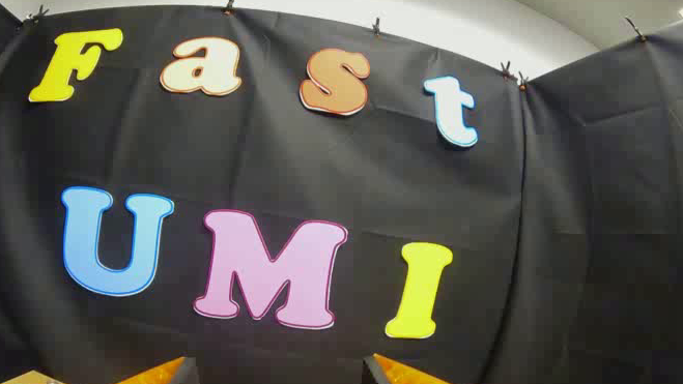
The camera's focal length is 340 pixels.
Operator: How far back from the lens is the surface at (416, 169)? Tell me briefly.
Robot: Somewhere near 944 millimetres.
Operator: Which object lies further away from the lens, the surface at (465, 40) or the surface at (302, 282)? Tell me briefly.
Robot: The surface at (465, 40) is farther.
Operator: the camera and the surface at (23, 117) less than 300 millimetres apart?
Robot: no
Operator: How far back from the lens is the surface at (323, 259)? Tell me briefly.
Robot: Somewhere near 815 millimetres.
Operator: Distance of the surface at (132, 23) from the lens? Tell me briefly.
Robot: About 850 millimetres from the camera.
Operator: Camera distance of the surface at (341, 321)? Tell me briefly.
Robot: The camera is 789 millimetres from the surface at (341, 321).
